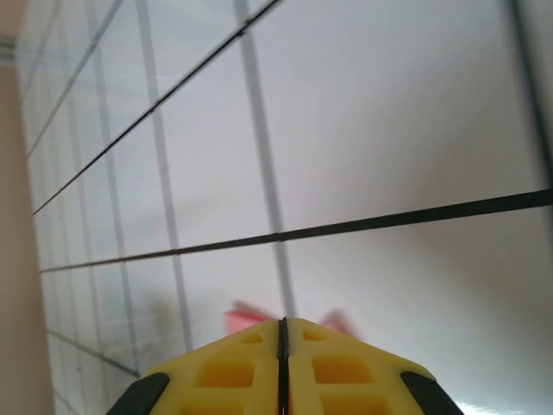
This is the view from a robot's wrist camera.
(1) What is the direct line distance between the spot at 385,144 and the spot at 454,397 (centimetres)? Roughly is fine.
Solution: It's about 8 cm.
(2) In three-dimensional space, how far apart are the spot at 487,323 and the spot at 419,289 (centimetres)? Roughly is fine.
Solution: Close to 2 cm.
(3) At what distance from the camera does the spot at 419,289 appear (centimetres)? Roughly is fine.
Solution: The depth is 11 cm.
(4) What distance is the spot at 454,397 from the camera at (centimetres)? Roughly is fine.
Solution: That's 10 cm.
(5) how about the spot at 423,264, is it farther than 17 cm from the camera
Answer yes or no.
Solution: No.
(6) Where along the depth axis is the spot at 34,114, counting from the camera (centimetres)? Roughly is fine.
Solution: The camera is 53 cm from the spot at 34,114.
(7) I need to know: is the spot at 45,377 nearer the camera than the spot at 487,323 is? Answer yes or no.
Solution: No.
